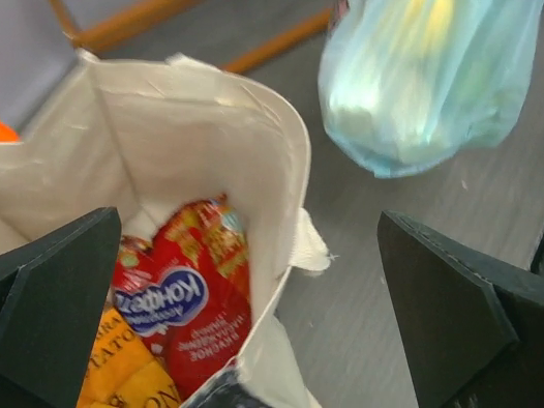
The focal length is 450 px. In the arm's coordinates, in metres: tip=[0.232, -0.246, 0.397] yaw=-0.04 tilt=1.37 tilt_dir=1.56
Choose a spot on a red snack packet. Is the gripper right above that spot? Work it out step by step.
Red snack packet: pixel (180, 281)
Where the gripper would land: (302, 344)
Error right in the picture: about -0.120 m
Error up in the picture: about 0.056 m
Picture right, in the arm's axes = (cos(yaw), sin(yaw)) = (cos(-0.04), sin(-0.04)) = (0.999, -0.040)
Picture up, in the arm's axes = (-sin(yaw), cos(yaw)) = (0.040, 0.999)
Move = error right * picture right + error up * picture up = -0.120 * (0.999, -0.040) + 0.056 * (0.040, 0.999) = (-0.118, 0.061) m
New position = tip + move = (0.232, -0.246) + (-0.118, 0.061) = (0.114, -0.185) m
Distance to move = sqrt((-0.118)^2 + 0.061^2) = 0.133 m
Lined up (within 0.02 m)? 0.133 >= 0.02, so no
